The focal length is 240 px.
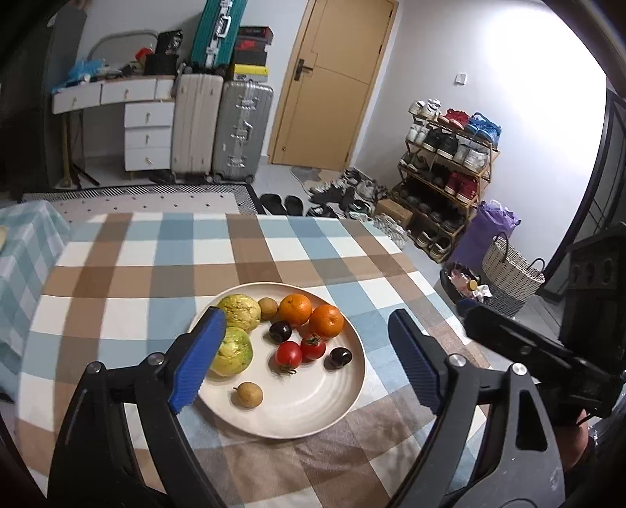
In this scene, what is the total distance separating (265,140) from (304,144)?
0.416m

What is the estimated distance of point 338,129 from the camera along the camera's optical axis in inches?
91.54

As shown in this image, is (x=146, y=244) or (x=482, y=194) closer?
(x=146, y=244)

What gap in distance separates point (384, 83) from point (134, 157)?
2.452m

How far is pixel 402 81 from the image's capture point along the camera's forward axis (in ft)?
6.074

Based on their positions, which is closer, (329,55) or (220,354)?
(220,354)

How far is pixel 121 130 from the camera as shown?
1.389 m

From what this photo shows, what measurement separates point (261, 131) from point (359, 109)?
131.2 centimetres

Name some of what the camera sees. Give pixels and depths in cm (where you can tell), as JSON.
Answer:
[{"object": "cream plate", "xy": [313, 414], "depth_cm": 20.2}, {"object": "shoe rack", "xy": [451, 165]}, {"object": "table", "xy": [129, 273], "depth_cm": 28.3}]

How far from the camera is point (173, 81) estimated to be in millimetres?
1111

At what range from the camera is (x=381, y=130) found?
2.232m

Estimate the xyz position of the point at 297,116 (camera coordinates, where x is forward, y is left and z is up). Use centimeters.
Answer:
(207.6, 8.7, 122.7)

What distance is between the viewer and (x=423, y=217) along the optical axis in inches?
61.35

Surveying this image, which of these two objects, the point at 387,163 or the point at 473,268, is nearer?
the point at 473,268

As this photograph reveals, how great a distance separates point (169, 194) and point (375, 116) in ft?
7.063

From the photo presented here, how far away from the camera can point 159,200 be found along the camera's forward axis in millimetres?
1274

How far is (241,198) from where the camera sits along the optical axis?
1531 mm

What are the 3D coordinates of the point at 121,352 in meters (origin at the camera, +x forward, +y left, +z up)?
(0.190, 0.209, -0.122)
